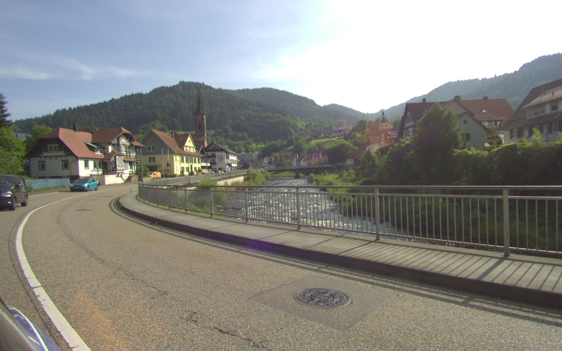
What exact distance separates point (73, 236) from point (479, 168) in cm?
3864

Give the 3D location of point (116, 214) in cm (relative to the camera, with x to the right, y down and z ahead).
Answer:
(-907, 207, 1709)

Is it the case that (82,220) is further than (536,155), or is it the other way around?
(536,155)

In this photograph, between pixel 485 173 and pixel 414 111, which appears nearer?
pixel 485 173

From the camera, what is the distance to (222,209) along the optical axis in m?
11.3

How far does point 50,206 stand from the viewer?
2050 centimetres

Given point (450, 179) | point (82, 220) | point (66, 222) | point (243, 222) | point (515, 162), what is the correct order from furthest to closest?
point (450, 179) → point (515, 162) → point (82, 220) → point (66, 222) → point (243, 222)

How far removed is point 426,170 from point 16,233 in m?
43.3

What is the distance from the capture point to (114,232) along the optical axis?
34.1ft

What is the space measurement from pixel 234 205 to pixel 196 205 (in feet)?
10.4

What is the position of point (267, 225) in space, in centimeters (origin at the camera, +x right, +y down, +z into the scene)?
(-42, 151, 963)

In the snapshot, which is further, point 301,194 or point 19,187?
point 19,187

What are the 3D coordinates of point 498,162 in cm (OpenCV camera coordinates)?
(2332, -130, 3319)

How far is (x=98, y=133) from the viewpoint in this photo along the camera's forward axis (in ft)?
203

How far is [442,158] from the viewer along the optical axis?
38.9m

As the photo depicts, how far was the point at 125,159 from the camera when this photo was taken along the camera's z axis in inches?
2495

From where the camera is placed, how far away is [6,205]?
57.3ft

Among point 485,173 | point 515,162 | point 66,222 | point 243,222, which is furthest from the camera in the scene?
point 485,173

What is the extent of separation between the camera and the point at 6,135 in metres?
42.6

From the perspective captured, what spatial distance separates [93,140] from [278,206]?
6225cm

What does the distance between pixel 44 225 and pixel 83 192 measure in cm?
2994

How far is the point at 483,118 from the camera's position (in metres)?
57.5

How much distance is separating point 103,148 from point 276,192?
197 ft
